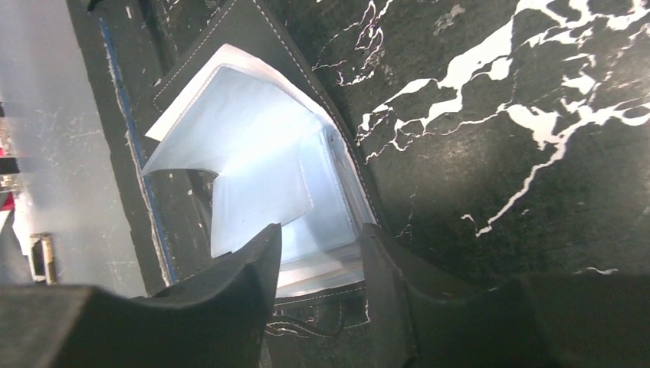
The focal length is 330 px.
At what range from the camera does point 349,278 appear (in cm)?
16.8

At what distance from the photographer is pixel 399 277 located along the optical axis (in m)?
0.081

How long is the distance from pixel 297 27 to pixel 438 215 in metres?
0.120

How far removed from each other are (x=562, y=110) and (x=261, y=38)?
5.82 inches

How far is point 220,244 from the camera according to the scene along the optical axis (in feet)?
0.615

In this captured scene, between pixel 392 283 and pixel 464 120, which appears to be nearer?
pixel 392 283

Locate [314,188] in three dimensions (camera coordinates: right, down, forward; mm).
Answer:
(-5, 1, 160)

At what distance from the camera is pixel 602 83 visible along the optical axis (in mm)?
105

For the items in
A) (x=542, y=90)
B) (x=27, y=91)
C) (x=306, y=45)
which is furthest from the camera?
(x=27, y=91)

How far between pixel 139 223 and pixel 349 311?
234 mm

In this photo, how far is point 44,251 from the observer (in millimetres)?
505

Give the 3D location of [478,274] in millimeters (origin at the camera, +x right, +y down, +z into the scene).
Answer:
(63, 35, 135)

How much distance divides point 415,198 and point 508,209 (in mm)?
37

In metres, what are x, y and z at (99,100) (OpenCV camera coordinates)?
(-0.231, -0.088, 0.336)

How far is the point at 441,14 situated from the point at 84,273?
1.645 feet

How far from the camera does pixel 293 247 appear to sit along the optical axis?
176mm

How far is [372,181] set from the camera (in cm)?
16.0

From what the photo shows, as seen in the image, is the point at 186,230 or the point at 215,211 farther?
the point at 186,230

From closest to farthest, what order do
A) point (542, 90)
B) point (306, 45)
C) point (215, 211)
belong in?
point (542, 90) → point (306, 45) → point (215, 211)

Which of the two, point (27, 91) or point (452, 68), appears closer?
point (452, 68)

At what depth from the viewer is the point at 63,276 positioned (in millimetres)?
490

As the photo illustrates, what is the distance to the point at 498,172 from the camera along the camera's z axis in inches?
4.98

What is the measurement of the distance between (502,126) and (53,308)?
0.135 meters
